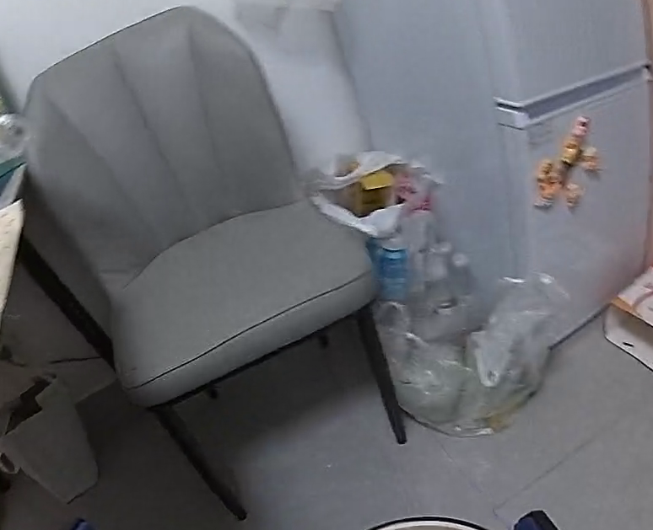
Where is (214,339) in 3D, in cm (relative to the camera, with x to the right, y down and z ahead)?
(-16.4, 10.7, 74.2)

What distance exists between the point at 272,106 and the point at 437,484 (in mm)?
782

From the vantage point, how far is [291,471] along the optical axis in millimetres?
1013

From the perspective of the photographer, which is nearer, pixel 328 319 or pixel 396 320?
pixel 328 319

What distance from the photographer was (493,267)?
1050 millimetres

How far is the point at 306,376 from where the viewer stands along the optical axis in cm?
122.5

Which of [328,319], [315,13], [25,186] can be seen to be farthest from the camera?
[315,13]

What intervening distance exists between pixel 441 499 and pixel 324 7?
3.236 ft

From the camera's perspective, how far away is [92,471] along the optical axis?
1.129 m

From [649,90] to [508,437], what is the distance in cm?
79.8

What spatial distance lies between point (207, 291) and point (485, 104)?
57.3 centimetres

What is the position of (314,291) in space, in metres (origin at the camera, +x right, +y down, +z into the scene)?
(-0.018, 0.040, 0.767)

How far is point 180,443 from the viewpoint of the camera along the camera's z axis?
81.5 centimetres

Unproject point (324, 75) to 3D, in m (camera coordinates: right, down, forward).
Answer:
(-0.002, -0.464, 1.199)

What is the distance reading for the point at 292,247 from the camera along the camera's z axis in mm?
883

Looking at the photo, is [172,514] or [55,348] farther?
[55,348]

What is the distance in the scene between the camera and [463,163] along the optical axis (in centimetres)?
98.7

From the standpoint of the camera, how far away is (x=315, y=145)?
49.92 inches

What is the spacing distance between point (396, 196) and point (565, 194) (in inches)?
15.36

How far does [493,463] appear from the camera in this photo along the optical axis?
90.7 centimetres

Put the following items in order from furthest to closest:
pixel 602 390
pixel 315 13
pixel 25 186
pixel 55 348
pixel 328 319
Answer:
pixel 55 348 → pixel 315 13 → pixel 602 390 → pixel 25 186 → pixel 328 319

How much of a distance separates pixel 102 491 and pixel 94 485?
0.131 feet

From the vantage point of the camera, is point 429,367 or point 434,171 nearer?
point 429,367
